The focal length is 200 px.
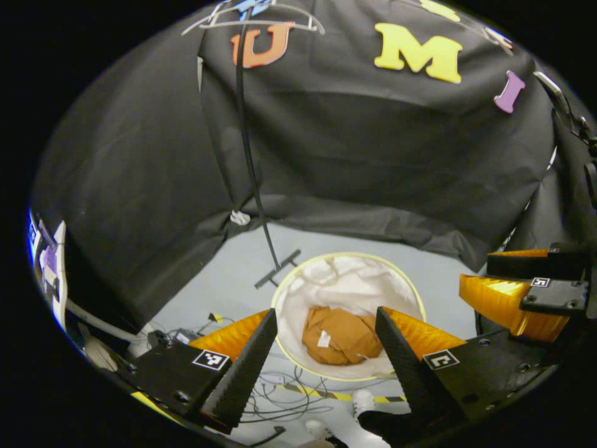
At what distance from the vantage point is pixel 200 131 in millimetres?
739

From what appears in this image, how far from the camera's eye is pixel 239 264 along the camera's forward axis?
895 mm

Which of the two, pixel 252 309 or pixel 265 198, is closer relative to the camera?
pixel 252 309

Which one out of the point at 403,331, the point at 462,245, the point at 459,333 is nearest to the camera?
the point at 403,331

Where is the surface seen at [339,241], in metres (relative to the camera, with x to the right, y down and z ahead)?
(0.202, 0.096, 0.955)

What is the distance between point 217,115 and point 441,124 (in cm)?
93.6

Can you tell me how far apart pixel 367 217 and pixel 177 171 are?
37.21 inches

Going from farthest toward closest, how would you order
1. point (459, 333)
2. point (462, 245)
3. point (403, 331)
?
point (462, 245) > point (459, 333) > point (403, 331)

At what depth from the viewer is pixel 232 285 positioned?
0.82 m

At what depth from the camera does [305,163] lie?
0.84 meters

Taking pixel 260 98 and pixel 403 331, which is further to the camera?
pixel 260 98

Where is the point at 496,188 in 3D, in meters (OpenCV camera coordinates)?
(0.839, -0.187, 0.522)

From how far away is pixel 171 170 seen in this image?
2.365ft

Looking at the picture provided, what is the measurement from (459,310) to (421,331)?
91.9cm

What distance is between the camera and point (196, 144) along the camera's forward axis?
75.9cm

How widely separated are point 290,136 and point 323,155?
166mm

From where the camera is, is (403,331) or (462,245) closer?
(403,331)

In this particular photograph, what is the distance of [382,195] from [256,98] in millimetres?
750

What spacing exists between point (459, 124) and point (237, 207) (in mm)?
1161

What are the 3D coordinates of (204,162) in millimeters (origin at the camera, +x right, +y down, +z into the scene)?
(-458, -326, 834)

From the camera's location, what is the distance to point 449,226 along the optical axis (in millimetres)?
806

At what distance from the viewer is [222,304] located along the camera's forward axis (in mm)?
752

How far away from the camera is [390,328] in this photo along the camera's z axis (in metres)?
0.11
